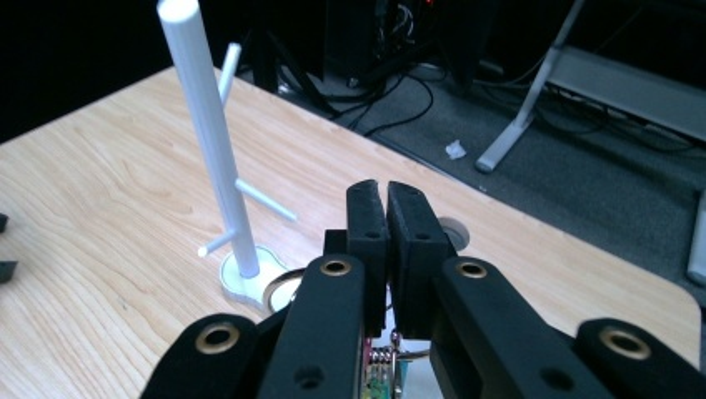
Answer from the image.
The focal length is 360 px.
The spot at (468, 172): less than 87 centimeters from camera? no
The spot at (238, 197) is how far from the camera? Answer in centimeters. I'd say 28 centimeters.
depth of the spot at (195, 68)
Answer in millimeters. Approximately 198 millimeters.
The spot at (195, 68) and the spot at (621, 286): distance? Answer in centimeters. About 44 centimeters, straight-line.
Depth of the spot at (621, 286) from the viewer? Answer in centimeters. I'd estimate 37 centimeters.
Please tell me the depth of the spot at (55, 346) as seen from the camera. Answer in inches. It's 12 inches away.
